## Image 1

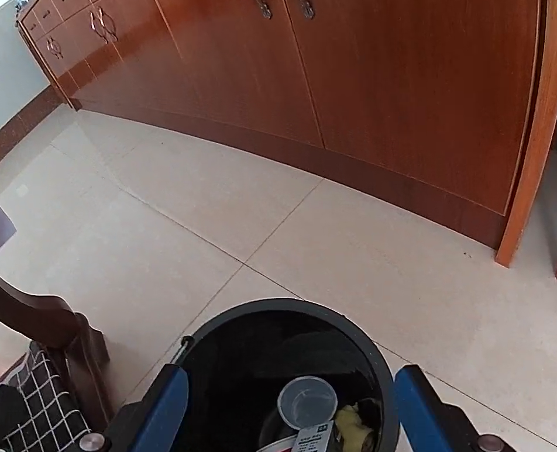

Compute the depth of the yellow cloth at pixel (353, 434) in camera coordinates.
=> 41.4 cm
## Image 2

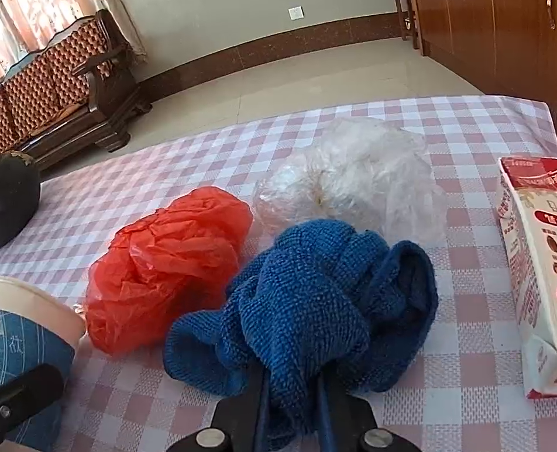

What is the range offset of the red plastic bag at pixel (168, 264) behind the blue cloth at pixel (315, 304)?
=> 4.2 cm
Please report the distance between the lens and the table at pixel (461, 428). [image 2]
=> 9.9 cm
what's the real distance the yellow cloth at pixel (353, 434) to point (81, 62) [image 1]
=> 165.4 cm
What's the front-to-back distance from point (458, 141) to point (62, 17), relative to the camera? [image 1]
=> 57.3 cm
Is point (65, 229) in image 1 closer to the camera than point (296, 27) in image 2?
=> yes
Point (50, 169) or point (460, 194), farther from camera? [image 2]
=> point (50, 169)
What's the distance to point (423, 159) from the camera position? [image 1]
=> 56.7 cm
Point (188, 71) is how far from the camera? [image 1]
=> 85.5 cm
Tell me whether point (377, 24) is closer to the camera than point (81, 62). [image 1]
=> yes
